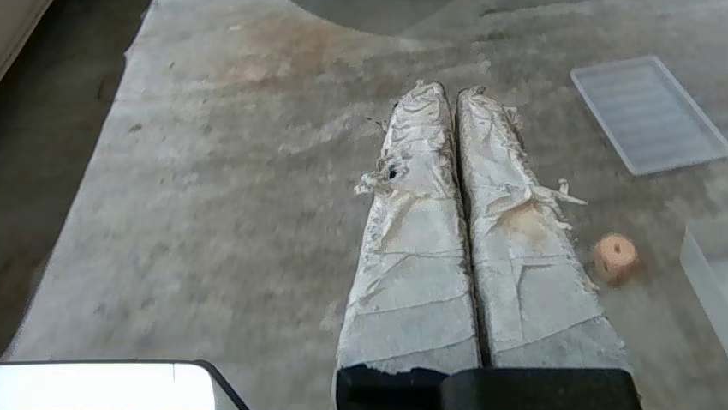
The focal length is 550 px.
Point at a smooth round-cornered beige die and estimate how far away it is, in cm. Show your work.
Location: (614, 258)
Edge pixels: (597, 273), (631, 239)
Apparent size = √((631 - 597)² + (273 - 239)²) = 48 px
Real size ≈ 6.8 cm
Distance = focal length × real size / apparent size = 550 × 6.8 / 48 = 77.9 cm
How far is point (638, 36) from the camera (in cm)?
116.7
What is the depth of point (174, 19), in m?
1.354
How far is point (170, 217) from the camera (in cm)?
93.8
